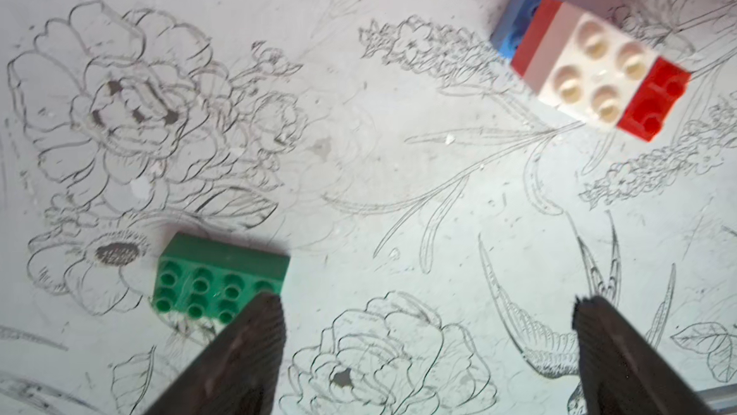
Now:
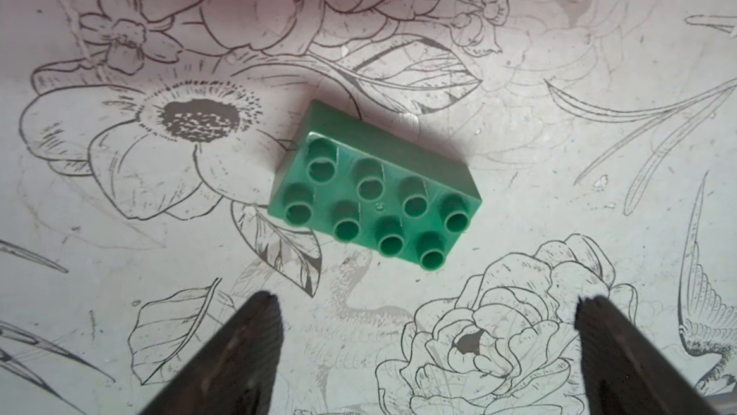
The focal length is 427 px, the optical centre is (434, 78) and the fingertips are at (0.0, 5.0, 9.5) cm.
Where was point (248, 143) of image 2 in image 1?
[148, 262]
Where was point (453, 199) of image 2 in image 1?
[262, 283]
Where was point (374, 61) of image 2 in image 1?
[206, 204]
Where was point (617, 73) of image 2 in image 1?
[371, 181]
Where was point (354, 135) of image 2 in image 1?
[194, 252]
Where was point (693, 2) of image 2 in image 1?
[406, 130]
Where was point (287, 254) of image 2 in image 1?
[191, 326]
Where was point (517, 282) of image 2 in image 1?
[361, 331]
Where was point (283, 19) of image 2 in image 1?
[147, 192]
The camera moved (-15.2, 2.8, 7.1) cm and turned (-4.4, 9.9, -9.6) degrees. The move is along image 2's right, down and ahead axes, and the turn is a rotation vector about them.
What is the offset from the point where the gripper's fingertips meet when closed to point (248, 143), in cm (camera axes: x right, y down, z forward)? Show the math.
In image 1: (148, 262)
Lens distortion: small
With the camera's turn undone = (148, 262) rotated by (4.4, -9.9, 9.6) degrees = (7, 187)
Shift in x = 7 − 248 = -241 px
Pixels from centre = 7 − 434 = -427 px
Depth = (focal length × move right − pixels from centre × move ahead) ÷ shift = (427 × (-15.2) − (-427) × 7.1) ÷ (-241) = (-6490.4 − (-3031.7)) ÷ (-241) = -3458.7 ÷ (-241) = 14.4 cm
Right of the camera = (x − centre x) × depth ÷ focal length = (248 − 434) × 14.4 ÷ 427 = -6.3 cm
Down from the camera = (y − centre y) × depth ÷ focal length = (143 − 78) × 14.4 ÷ 427 = 2.2 cm
Offset = (right, down, depth) − fingertips = (-6.3, 2.2, 14.4) − (0.0, 5.0, 9.5) = (-6.3, -2.8, 4.9) cm
Is that point where the fingertips would close? no
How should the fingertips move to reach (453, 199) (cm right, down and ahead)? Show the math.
In image 1: (262, 283)
Lens distortion: small
With the camera's turn undone = (262, 283) rotated by (4.4, -9.9, 9.6) degrees = (144, 222)
Shift in x = 144 − 453 = -309 px
Pixels from centre = 144 − 434 = -290 px
Depth = (focal length × move right − pixels from centre × move ahead) ÷ shift = (427 × (-15.2) − (-290) × 7.1) ÷ (-309) = (-6490.4 − (-2059)) ÷ (-309) = -4431.4 ÷ (-309) = 14.3 cm
Right of the camera ≈ 0.6 cm
Down from the camera ≈ 3.8 cm
Offset = (right, down, depth) − fingertips = (0.6, 3.8, 14.3) − (0.0, 5.0, 9.5) = (0.6, -1.2, 4.8) cm
Is that point where the fingertips would close? no
